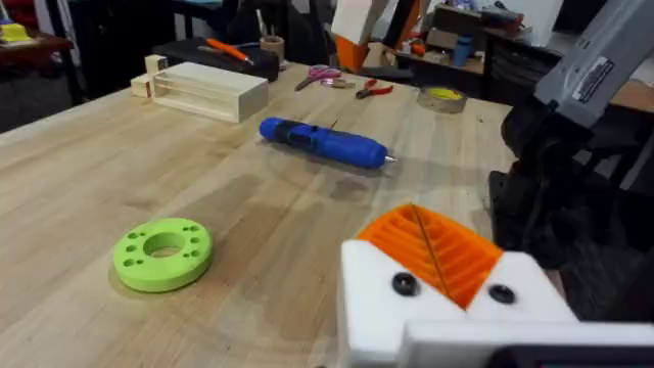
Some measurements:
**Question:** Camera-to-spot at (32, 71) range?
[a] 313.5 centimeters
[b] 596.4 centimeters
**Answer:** a

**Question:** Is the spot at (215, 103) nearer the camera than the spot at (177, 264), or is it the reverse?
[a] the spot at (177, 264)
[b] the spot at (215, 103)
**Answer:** a

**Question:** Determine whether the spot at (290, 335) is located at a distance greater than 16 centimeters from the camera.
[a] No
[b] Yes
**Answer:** b

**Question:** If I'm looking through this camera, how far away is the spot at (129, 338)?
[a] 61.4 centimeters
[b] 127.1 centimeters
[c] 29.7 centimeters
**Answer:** c

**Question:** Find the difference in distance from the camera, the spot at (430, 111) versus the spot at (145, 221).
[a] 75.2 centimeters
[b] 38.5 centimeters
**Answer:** b

